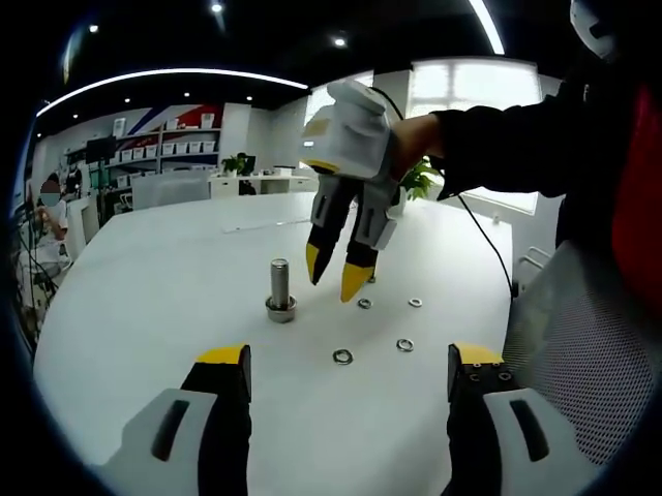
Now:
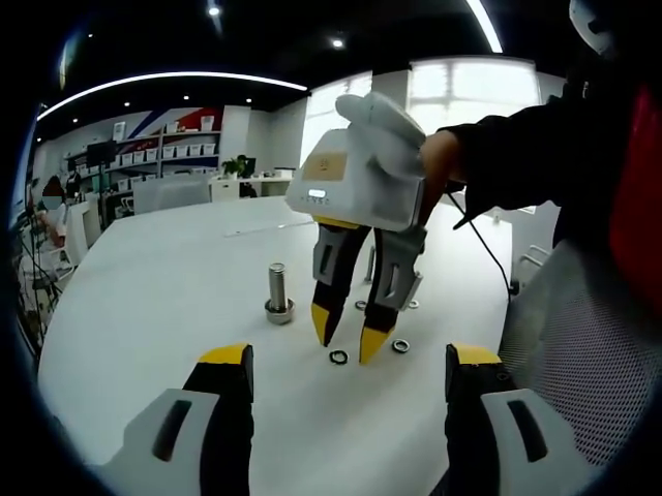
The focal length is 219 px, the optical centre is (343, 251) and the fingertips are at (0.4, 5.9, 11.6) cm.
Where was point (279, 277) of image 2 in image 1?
[282, 273]
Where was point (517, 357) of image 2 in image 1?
[520, 357]
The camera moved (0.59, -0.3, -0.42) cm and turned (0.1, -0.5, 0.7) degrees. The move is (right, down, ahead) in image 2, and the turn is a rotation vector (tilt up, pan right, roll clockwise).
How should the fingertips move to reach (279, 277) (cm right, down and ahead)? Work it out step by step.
Match in image 1: (282, 273)
Lens distortion: small
Without the rotation = (282, 273) rotated by (-0.1, 0.5, -0.7) degrees = (284, 274)
Parallax in x = 284 - 279 = 5 px, too small to triangulate
Depth ≈ 22.1 cm
Right of the camera ≈ -6.6 cm
Down from the camera ≈ 2.7 cm
From the fingertips = (right, down, depth) - fingertips = (-6.6, 2.7, 22.1) - (0.4, 5.9, 11.6) = (-7.0, -3.2, 10.5) cm
Between the fingers? no
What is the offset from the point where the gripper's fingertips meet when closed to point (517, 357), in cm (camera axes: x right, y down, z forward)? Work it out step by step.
Match in image 1: (520, 357)
Lens distortion: too large to triangulate
Depth ≈ 18.0 cm
Right of the camera ≈ 21.3 cm
Down from the camera ≈ 12.9 cm
From the fingertips = (right, down, depth) - fingertips = (21.3, 12.9, 18.0) - (0.4, 5.9, 11.6) = (20.9, 7.0, 6.4) cm
Between the fingers? no
